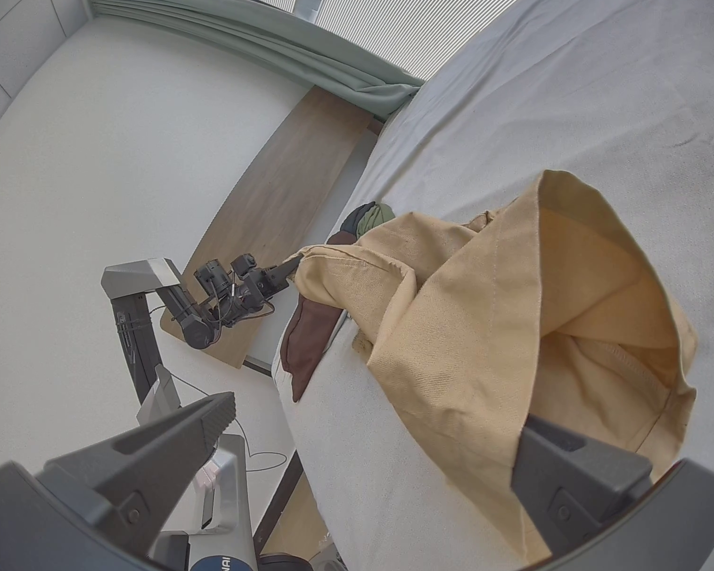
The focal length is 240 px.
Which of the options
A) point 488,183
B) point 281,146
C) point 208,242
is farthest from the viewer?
point 281,146

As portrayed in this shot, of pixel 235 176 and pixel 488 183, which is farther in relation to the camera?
pixel 235 176

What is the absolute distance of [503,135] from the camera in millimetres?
284

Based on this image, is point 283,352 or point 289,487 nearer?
point 283,352

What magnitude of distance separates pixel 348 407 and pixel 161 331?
954mm

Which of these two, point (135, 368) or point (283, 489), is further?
point (283, 489)

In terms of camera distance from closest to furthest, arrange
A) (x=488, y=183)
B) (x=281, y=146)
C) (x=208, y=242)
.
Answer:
(x=488, y=183) → (x=208, y=242) → (x=281, y=146)

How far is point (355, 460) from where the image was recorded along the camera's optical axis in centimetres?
26.9

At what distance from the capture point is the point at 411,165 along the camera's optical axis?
0.57 m

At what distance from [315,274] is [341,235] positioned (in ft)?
1.05

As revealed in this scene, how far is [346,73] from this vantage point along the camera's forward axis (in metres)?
0.96

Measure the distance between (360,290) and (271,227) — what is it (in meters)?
0.85

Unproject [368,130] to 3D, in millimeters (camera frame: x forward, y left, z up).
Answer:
(1248, -71, 890)

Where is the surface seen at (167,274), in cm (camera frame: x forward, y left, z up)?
(37.8, 35.0, 1.7)

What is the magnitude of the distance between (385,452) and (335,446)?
115 millimetres

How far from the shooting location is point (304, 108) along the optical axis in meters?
1.08

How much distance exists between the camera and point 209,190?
3.130 feet

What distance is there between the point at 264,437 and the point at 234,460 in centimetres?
72.4

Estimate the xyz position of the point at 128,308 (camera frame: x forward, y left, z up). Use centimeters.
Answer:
(34.1, 41.8, -4.9)

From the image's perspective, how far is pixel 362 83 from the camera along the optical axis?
3.229 ft

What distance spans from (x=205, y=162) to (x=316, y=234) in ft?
2.12

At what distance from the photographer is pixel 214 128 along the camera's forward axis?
962mm

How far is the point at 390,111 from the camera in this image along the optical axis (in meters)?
1.10
